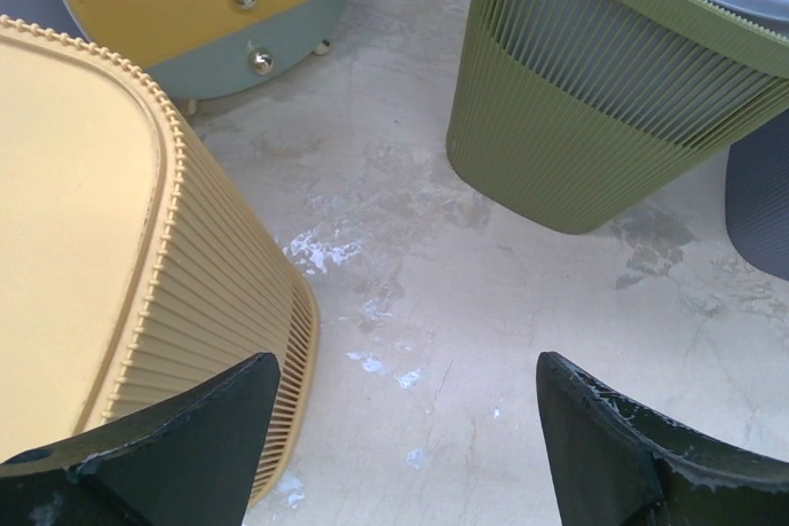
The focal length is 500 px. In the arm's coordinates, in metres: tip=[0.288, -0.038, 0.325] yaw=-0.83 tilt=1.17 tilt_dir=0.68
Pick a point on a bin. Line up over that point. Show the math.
Bin: at (121, 283)
Where the gripper would land: (376, 415)
Offset right in the image: about -0.092 m
Offset up in the image: about 0.025 m
Image right, in the arm's axes = (cos(yaw), sin(yaw)) = (cos(-0.83), sin(-0.83)) = (0.675, -0.738)
Image up, in the arm's axes = (-sin(yaw), cos(yaw)) = (0.738, 0.675)
Move = offset right * image right + offset up * image up = -0.092 * (0.675, -0.738) + 0.025 * (0.738, 0.675) = (-0.044, 0.085) m
Goal = tip + move = (0.288, -0.038) + (-0.044, 0.085) = (0.244, 0.047) m
Distance to move = sqrt((-0.044)^2 + 0.085^2) = 0.096 m
Lined up before moving (within 0.02 m)? 0.096 >= 0.02, so no
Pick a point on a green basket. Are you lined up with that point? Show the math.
Green basket: at (614, 86)
Where the gripper would land: (376, 415)
Offset right in the image: about 0.133 m
Offset up in the image: about 0.186 m
Image right, in the arm's axes = (cos(yaw), sin(yaw)) = (cos(-0.83), sin(-0.83)) = (0.675, -0.738)
Image up, in the arm's axes = (-sin(yaw), cos(yaw)) = (0.738, 0.675)
Move = offset right * image right + offset up * image up = 0.133 * (0.675, -0.738) + 0.186 * (0.738, 0.675) = (0.227, 0.027) m
Goal = tip + move = (0.288, -0.038) + (0.227, 0.027) = (0.515, -0.011) m
Distance to move = sqrt(0.227^2 + 0.027^2) = 0.229 m
Lined up (within 0.02 m)? 0.229 >= 0.02, so no
